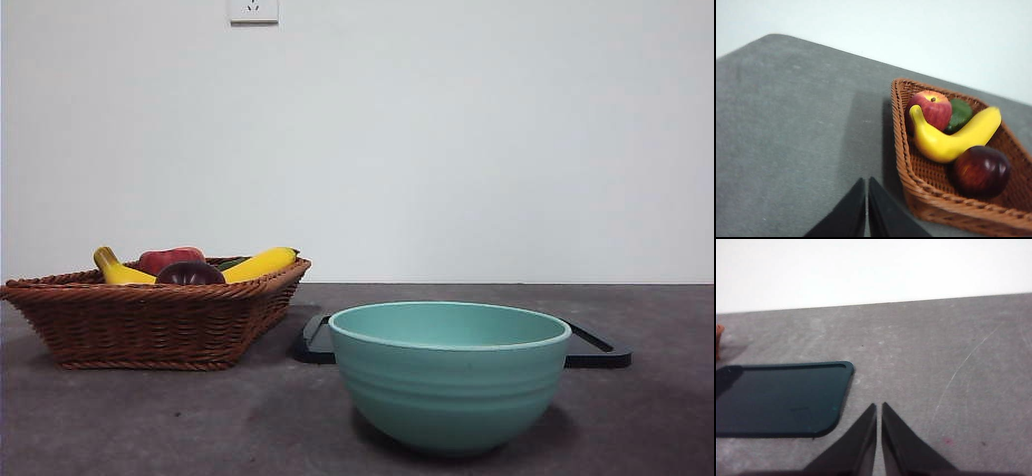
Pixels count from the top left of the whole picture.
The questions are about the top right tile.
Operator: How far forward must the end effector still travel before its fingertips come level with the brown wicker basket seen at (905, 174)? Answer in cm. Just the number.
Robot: 9.1
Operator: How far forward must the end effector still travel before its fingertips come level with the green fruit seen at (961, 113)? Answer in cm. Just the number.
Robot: 27.2
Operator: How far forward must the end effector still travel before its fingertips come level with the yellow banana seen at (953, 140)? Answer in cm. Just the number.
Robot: 19.1
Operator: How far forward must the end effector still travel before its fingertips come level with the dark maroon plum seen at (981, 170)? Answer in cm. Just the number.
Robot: 13.6
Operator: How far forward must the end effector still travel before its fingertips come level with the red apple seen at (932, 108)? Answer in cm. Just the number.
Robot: 22.7
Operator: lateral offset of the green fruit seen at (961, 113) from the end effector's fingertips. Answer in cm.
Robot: right 15.3
